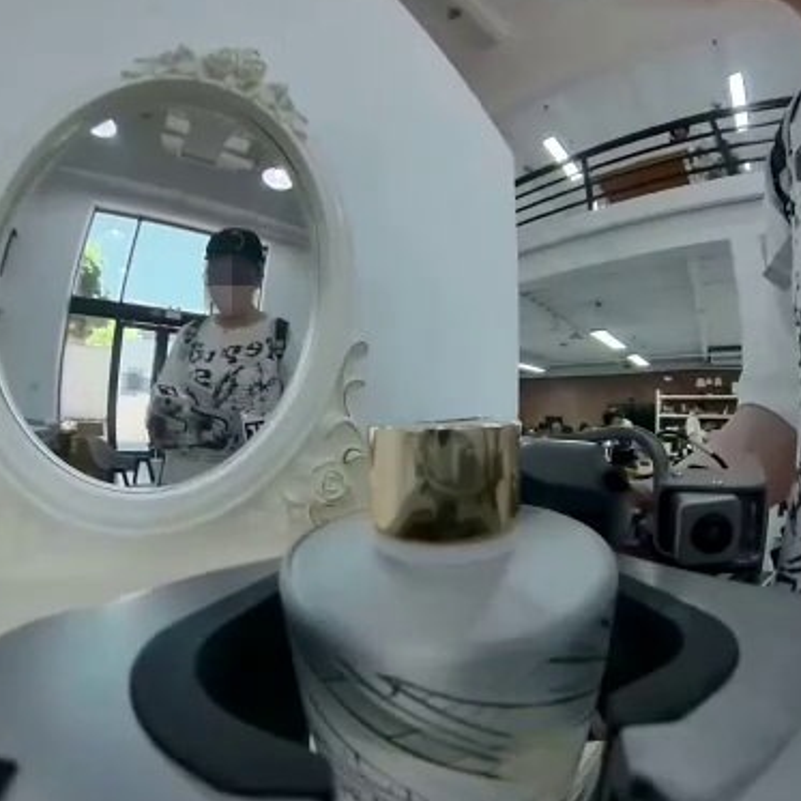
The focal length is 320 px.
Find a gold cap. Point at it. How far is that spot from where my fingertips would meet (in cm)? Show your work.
Where the fingertips would meet: at (468, 546), depth ≈ 11.0 cm
Gold cap: at (443, 477), depth ≈ 7.9 cm
Ahead = object depth − fingertip depth = 7.9 − 11.0 = -3.1 cm
Right of the fingertips ≈ -0.9 cm
Down from the fingertips ≈ -3.3 cm
Straight-line distance = √(ahead² + right² + down²) = √((-3.1)² + (-0.9)² + (-3.3)²) = 4.6 cm
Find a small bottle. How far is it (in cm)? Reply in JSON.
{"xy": [454, 600], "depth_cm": 6.7}
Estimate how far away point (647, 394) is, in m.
5.59
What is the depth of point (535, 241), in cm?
299.6
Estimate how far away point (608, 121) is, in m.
2.87
